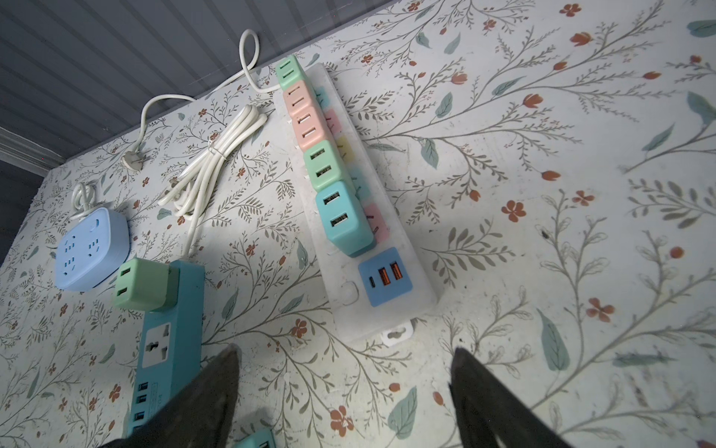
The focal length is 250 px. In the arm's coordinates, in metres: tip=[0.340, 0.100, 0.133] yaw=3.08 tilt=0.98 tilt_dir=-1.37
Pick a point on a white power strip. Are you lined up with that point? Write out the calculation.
White power strip: pixel (386, 310)
Going straight down, the gripper lands at: (398, 356)
Gap right in the picture ≈ 0.000 m
Gap up in the picture ≈ 0.028 m
Picture right, in the arm's axes = (cos(yaw), sin(yaw)) = (cos(3.08), sin(3.08)) = (-0.998, 0.062)
Picture up, in the arm's axes = (-sin(yaw), cos(yaw)) = (-0.062, -0.998)
Move = gap right · picture right + gap up · picture up = 0.000 · (-0.998, 0.062) + 0.028 · (-0.062, -0.998) = (-0.002, -0.028) m
New position = tip + move = (0.340, 0.100) + (-0.002, -0.028) = (0.338, 0.072) m
Length of the move = √((-0.002)² + (-0.028)²) = 0.028 m
Lined up (within 0.02 m)? 0.028 ≥ 0.02, so no
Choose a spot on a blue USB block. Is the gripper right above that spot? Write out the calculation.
Blue USB block: pixel (385, 277)
Going straight down, the gripper lands at: (398, 356)
Gap right in the picture ≈ 0.000 m
Gap up in the picture ≈ 0.052 m
Picture right, in the arm's axes = (cos(yaw), sin(yaw)) = (cos(3.08), sin(3.08)) = (-0.998, 0.062)
Picture up, in the arm's axes = (-sin(yaw), cos(yaw)) = (-0.062, -0.998)
Move = gap right · picture right + gap up · picture up = 0.000 · (-0.998, 0.062) + 0.052 · (-0.062, -0.998) = (-0.003, -0.052) m
New position = tip + move = (0.340, 0.100) + (-0.003, -0.052) = (0.337, 0.048) m
Length of the move = √((-0.003)² + (-0.052)²) = 0.052 m
Lined up (within 0.02 m)? 0.052 ≥ 0.02, so no
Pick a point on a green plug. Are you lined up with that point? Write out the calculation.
Green plug: pixel (140, 284)
Going straight down, the gripper lands at: (398, 356)
Gap right in the picture ≈ -0.222 m
Gap up in the picture ≈ 0.056 m
Picture right, in the arm's axes = (cos(yaw), sin(yaw)) = (cos(3.08), sin(3.08)) = (-0.998, 0.062)
Picture up, in the arm's axes = (-sin(yaw), cos(yaw)) = (-0.062, -0.998)
Move = gap right · picture right + gap up · picture up = -0.222 · (-0.998, 0.062) + 0.056 · (-0.062, -0.998) = (0.218, -0.070) m
New position = tip + move = (0.340, 0.100) + (0.218, -0.070) = (0.558, 0.030) m
Length of the move = √(0.218² + (-0.070)²) = 0.229 m
Lined up (within 0.02 m)? 0.229 ≥ 0.02, so no
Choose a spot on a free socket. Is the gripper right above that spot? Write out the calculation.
Free socket: pixel (155, 346)
Going straight down, the gripper lands at: (398, 356)
Gap right in the picture ≈ -0.241 m
Gap up in the picture ≈ 0.009 m
Picture right, in the arm's axes = (cos(yaw), sin(yaw)) = (cos(3.08), sin(3.08)) = (-0.998, 0.062)
Picture up, in the arm's axes = (-sin(yaw), cos(yaw)) = (-0.062, -0.998)
Move = gap right · picture right + gap up · picture up = -0.241 · (-0.998, 0.062) + 0.009 · (-0.062, -0.998) = (0.240, -0.024) m
New position = tip + move = (0.340, 0.100) + (0.240, -0.024) = (0.580, 0.076) m
Length of the move = √(0.240² + (-0.024)²) = 0.241 m
Lined up (within 0.02 m)? 0.241 ≥ 0.02, so no
